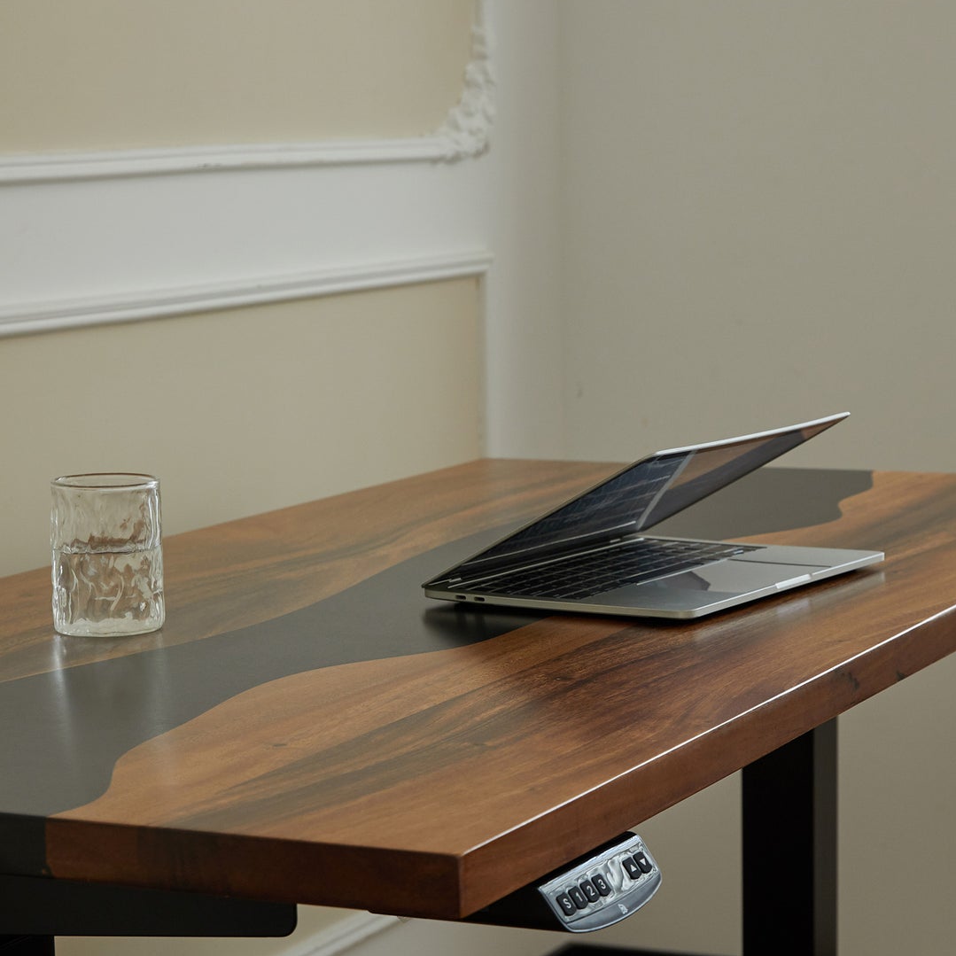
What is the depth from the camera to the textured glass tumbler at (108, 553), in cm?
155.9
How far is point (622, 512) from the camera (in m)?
1.69
